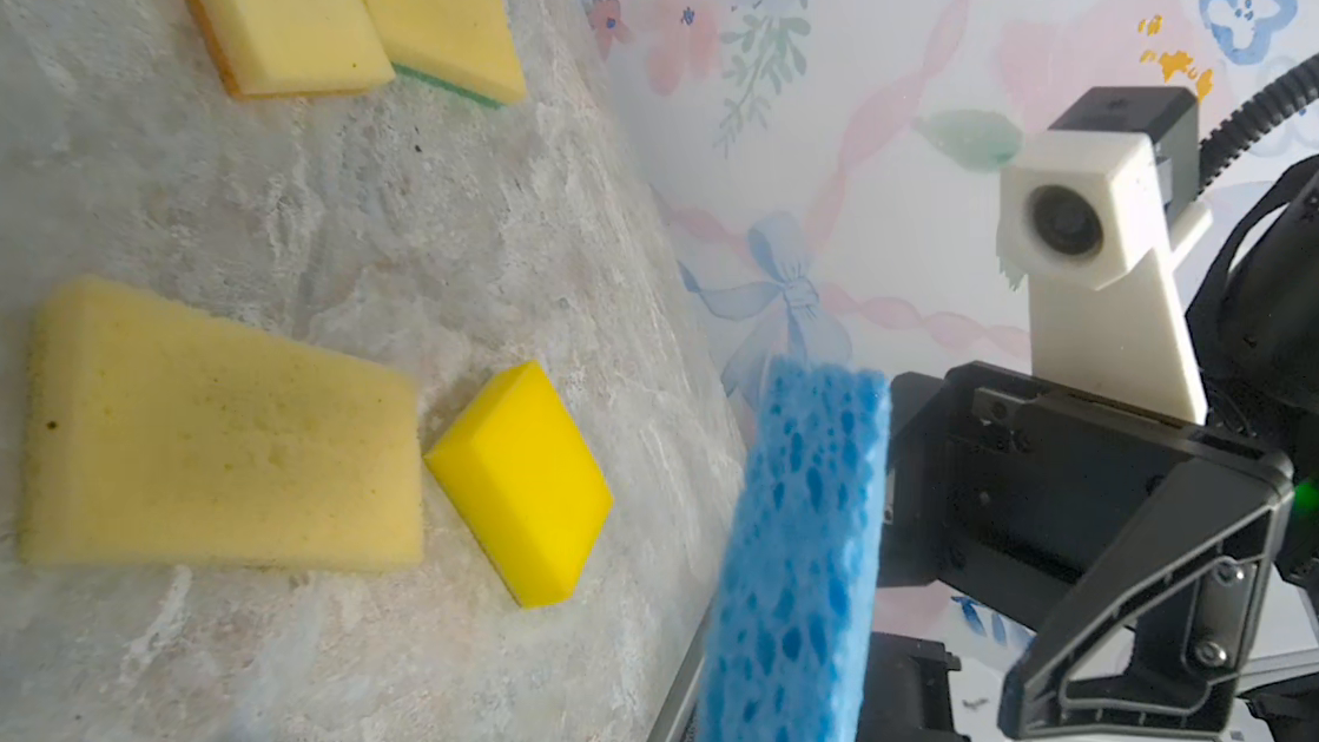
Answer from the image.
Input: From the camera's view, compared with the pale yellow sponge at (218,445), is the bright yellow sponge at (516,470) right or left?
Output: right
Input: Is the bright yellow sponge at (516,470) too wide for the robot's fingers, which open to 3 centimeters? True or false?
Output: true
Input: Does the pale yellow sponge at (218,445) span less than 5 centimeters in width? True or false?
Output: false
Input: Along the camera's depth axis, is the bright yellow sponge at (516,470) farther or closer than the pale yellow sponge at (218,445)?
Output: farther
